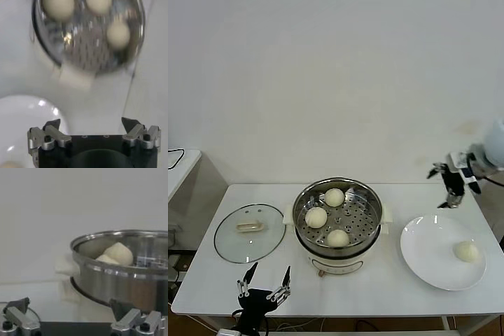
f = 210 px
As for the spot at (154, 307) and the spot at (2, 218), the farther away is the spot at (2, 218).
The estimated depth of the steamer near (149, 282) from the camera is 314 mm.
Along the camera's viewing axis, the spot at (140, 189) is 733 mm out.
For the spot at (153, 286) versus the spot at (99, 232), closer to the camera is the spot at (153, 286).
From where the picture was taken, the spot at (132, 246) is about 539 mm away.
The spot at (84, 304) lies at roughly 391 mm from the camera.
